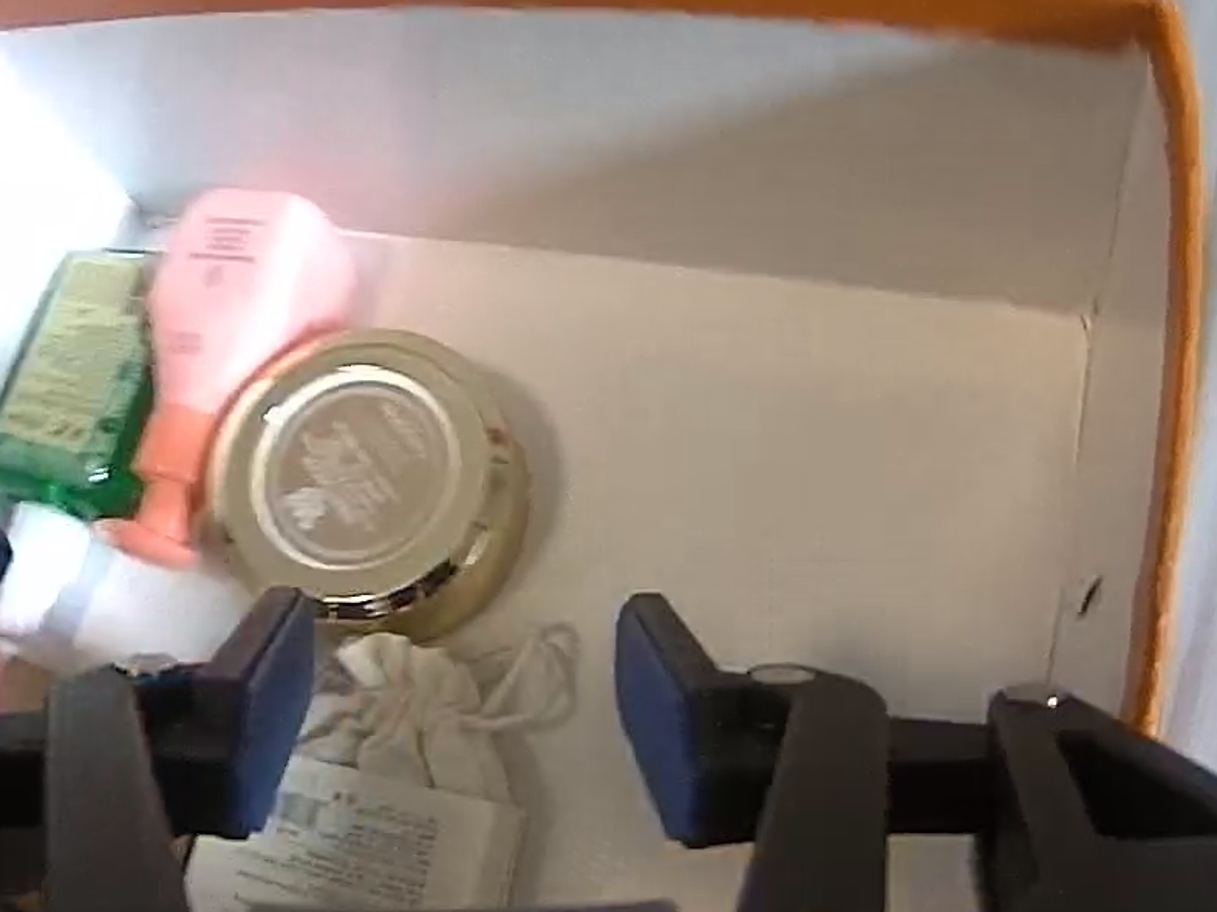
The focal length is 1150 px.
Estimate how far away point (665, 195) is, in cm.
28.7
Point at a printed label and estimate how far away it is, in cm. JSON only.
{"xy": [68, 384], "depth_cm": 32.4}
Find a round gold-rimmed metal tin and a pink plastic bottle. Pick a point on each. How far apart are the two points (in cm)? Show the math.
Round gold-rimmed metal tin: pixel (370, 479), depth ≈ 28.0 cm
Pink plastic bottle: pixel (240, 291), depth ≈ 30.7 cm
Gap across the image ≈ 6.1 cm
Depth gap = 30.7 − 28.0 = 2.7 cm
Straight-line distance = √(gap across the image² + depth gap²) = √(6.1² + 2.7²) = 6.7 cm
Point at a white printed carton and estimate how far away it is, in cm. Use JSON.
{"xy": [365, 847], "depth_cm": 23.3}
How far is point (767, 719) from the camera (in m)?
0.093
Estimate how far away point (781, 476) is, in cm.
28.1
